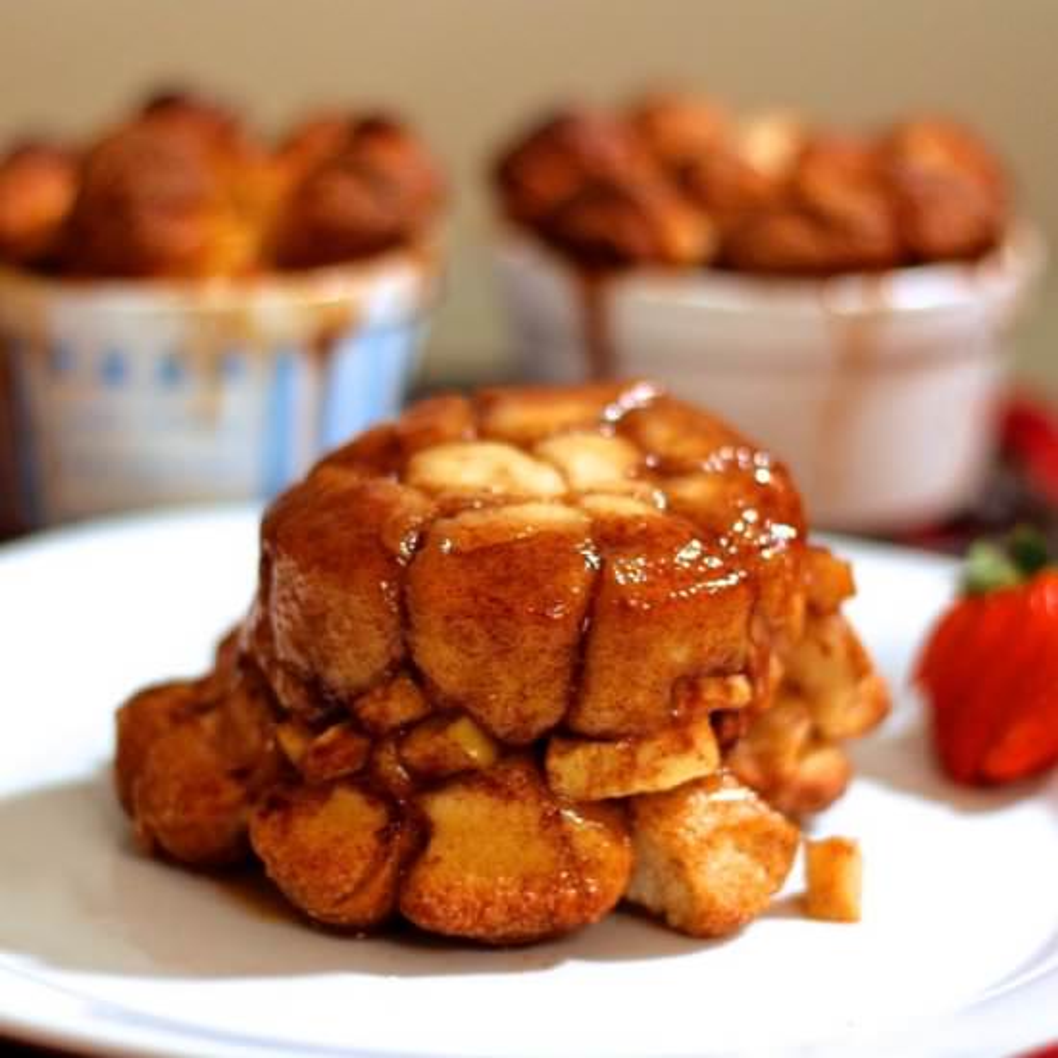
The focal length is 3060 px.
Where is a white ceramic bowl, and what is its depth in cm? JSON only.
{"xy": [803, 366], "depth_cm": 57.4}
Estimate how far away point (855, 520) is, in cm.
59.4
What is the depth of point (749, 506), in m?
0.41
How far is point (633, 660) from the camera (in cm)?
38.9
